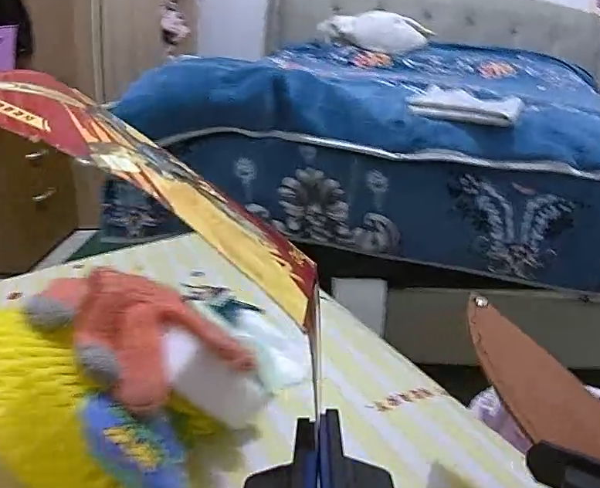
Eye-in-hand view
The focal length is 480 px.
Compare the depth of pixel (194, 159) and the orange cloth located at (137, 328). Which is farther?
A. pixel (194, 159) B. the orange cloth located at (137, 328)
A
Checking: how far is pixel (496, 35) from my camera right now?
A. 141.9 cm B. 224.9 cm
B
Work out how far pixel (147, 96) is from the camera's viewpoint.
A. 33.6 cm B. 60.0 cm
B
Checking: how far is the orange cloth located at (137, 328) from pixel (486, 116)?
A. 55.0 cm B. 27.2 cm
A
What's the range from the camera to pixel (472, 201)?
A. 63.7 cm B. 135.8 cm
A
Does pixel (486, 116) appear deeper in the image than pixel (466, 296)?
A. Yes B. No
B
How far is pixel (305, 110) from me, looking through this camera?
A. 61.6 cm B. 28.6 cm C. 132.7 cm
A
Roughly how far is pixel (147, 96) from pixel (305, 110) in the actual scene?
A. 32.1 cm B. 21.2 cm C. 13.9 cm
B
